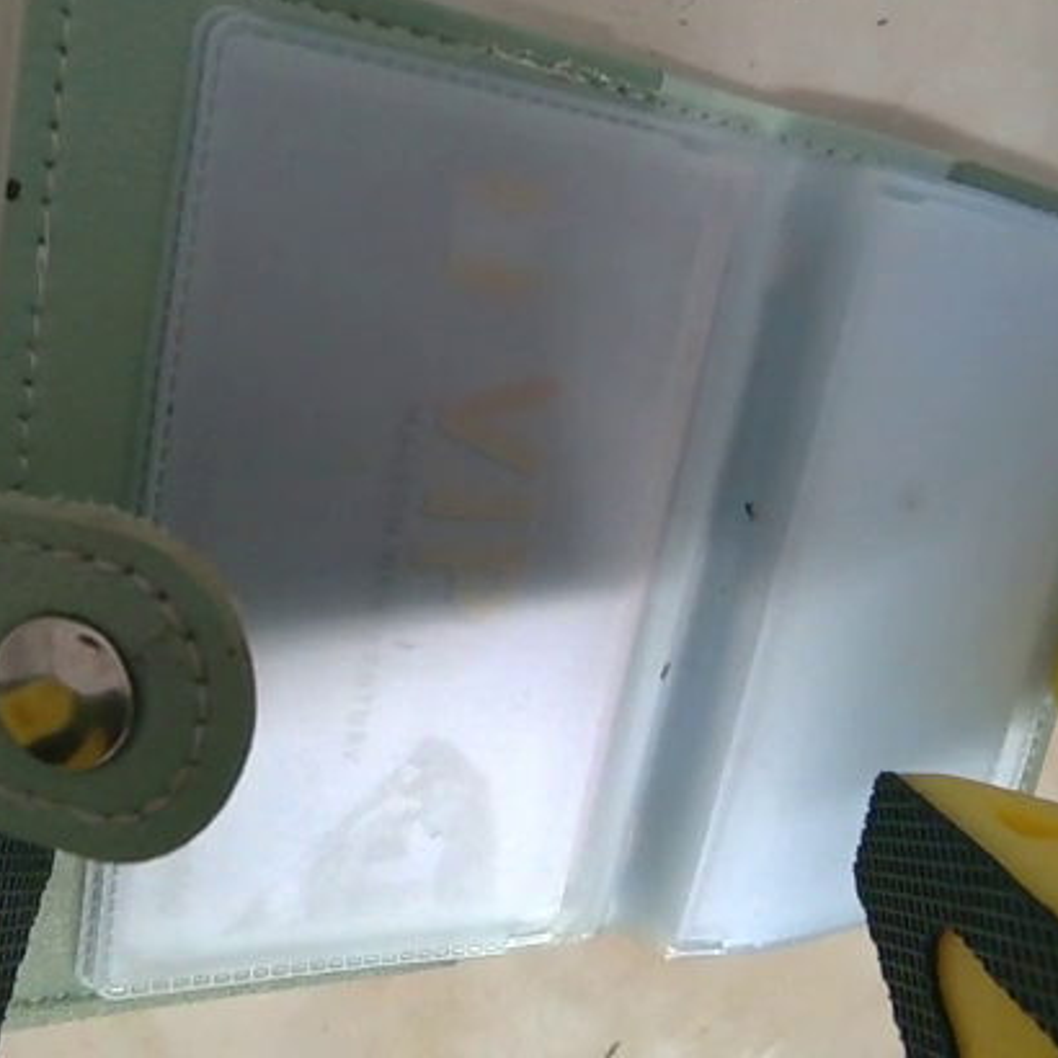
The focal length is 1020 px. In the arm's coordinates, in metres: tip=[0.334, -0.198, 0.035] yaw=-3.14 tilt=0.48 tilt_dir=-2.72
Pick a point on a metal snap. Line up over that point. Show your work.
Metal snap: pixel (52, 685)
Going straight down, the gripper lands at: (390, 734)
Gap right in the image ≈ -0.034 m
Gap up in the image ≈ 0.027 m
Image right, in the arm's axes = (cos(yaw), sin(yaw)) = (cos(-3.14), sin(-3.14)) = (-1.000, -0.002)
Image up, in the arm's axes = (-sin(yaw), cos(yaw)) = (0.002, -1.000)
Move = gap right × image right + gap up × image up = -0.034 × (-1.000, -0.002) + 0.027 × (0.002, -1.000) = (0.034, -0.027) m
Target = tip + move = (0.334, -0.198) + (0.034, -0.027) = (0.368, -0.225) m
Length of the move = √(0.034² + (-0.027)²) = 0.043 m
Lined up before moving (within 0.02 m)? 0.043 ≥ 0.02, so no
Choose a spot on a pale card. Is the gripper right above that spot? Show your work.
Pale card: pixel (414, 517)
Going straight down, the gripper lands at: (390, 734)
Gap right in the image ≈ 0.003 m
Gap up in the image ≈ 0.024 m
Image right, in the arm's axes = (cos(yaw), sin(yaw)) = (cos(-3.14), sin(-3.14)) = (-1.000, -0.002)
Image up, in the arm's axes = (-sin(yaw), cos(yaw)) = (0.002, -1.000)
Move = gap right × image right + gap up × image up = 0.003 × (-1.000, -0.002) + 0.024 × (0.002, -1.000) = (-0.003, -0.024) m
Target = tip + move = (0.334, -0.198) + (-0.003, -0.024) = (0.331, -0.222) m
Length of the move = √((-0.003)² + (-0.024)²) = 0.024 m
Lined up (within 0.02 m)? 0.024 ≥ 0.02, so no
